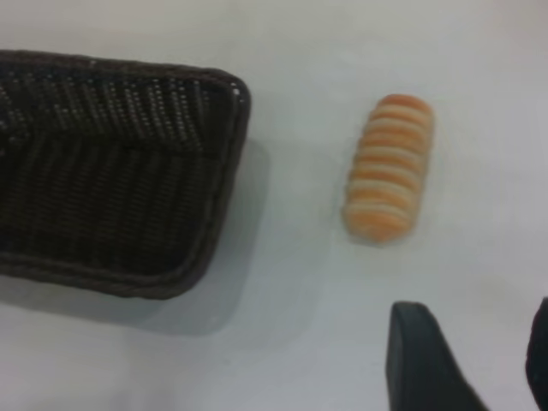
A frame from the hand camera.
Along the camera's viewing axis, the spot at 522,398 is 38 cm out.
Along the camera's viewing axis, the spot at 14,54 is 46 cm out.
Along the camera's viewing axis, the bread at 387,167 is 44 cm out.
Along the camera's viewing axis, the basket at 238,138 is 40 cm out.
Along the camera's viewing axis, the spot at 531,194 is 46 cm out.
